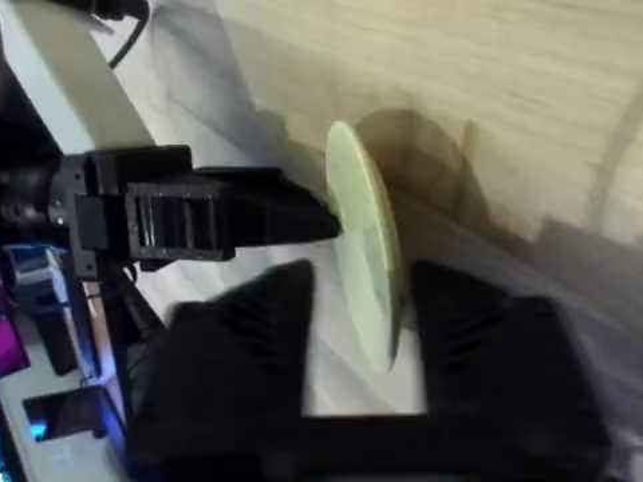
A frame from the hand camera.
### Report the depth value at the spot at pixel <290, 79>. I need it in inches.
Roughly 10.9 inches

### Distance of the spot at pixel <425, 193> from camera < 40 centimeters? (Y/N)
Y

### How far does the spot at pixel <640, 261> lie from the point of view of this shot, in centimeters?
Roughly 15.3 centimeters

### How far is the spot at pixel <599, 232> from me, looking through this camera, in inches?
Roughly 6.4 inches

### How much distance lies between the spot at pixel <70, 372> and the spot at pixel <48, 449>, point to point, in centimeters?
Roughly 35.7 centimeters

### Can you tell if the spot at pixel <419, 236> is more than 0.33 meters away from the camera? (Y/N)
N

